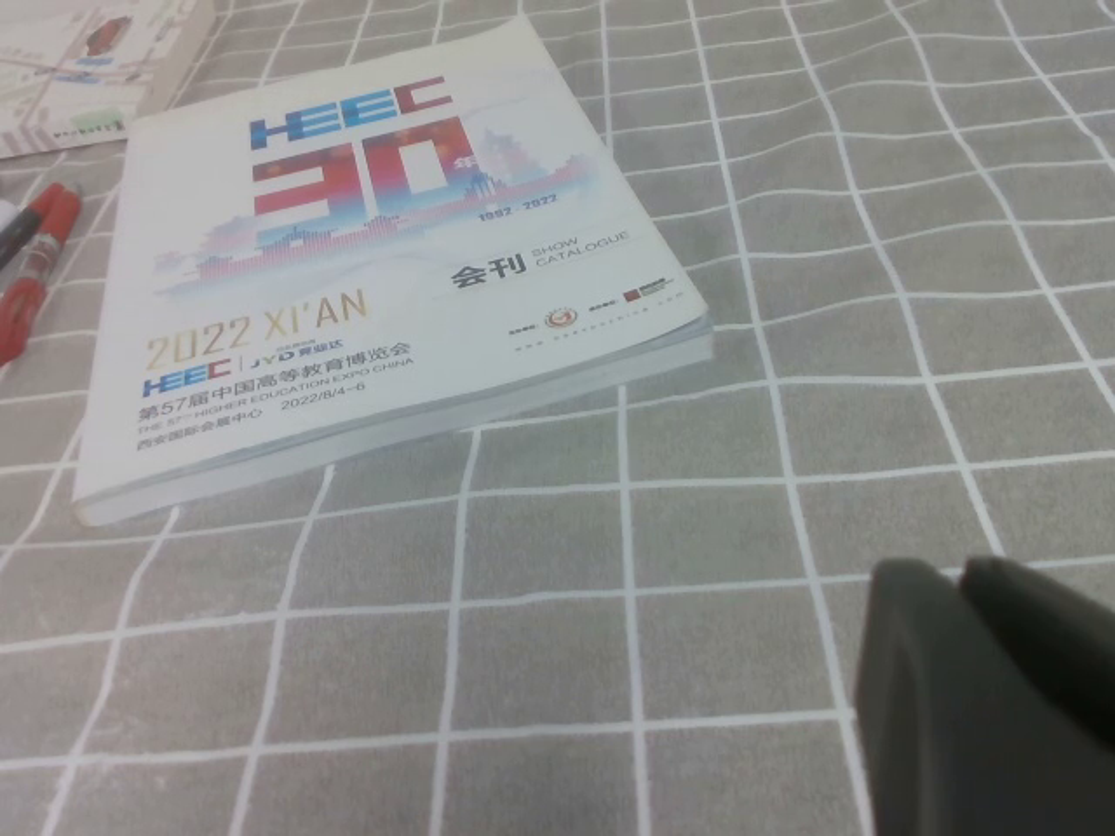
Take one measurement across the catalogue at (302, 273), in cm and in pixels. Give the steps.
Physical size ≈ 20.2 cm
Edges: (100, 329), (628, 185)
Size in pixels = √((628 − 100)² + (329 − 185)²) = 547 px
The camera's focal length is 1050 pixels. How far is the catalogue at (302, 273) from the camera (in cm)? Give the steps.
Depth = focal length × physical size / size in pixels = 1050 × 20.2 / 547 = 38.8 cm
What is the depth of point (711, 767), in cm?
23.2
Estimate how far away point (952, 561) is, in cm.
23.9
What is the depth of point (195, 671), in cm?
28.0
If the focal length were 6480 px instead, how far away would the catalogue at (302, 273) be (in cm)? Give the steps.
Depth = focal length × physical size / size in pixels = 6480 × 20.2 / 547 = 239.3 cm
